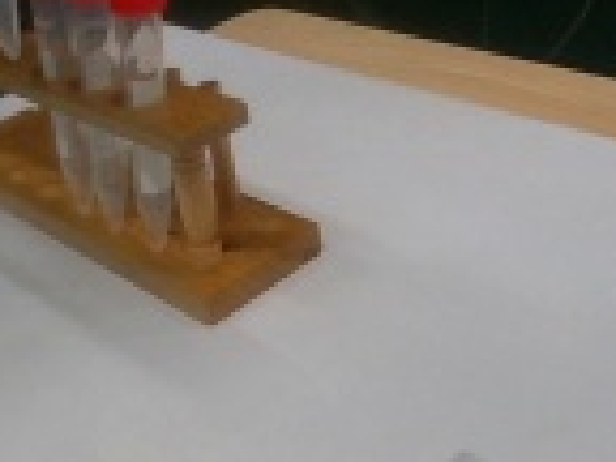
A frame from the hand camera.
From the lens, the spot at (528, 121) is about 0.49 m away.
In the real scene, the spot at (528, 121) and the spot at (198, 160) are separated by 0.21 m, point to point.
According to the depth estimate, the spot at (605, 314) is 0.36 m from the camera.
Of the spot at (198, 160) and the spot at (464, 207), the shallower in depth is the spot at (198, 160).
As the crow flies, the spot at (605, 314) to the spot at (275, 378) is 0.12 m.
